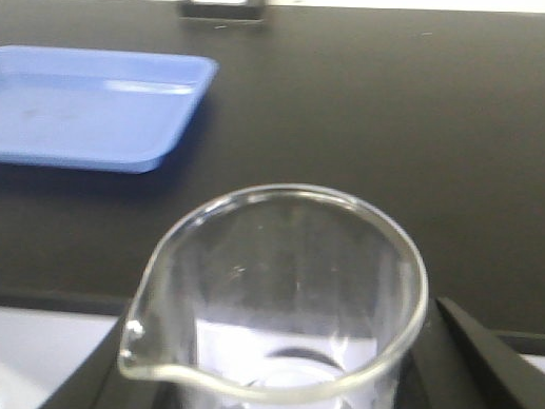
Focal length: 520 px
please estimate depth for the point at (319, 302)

It's 0.126 m away.

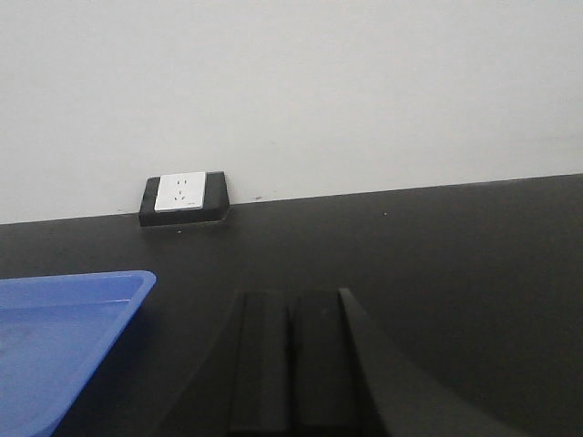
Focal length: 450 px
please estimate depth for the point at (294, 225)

It's 0.717 m away.

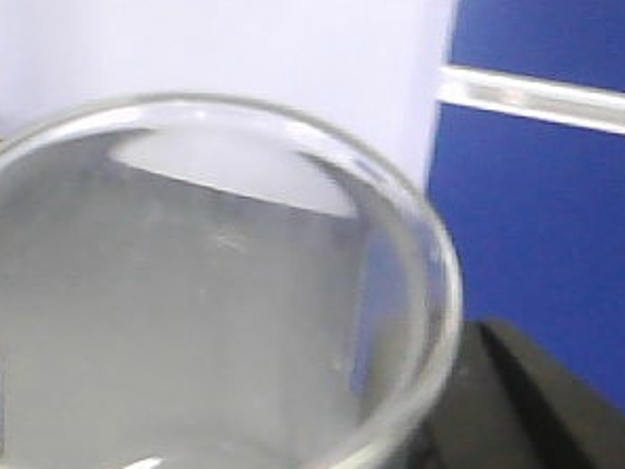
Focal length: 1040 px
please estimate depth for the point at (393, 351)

It's 0.108 m away.

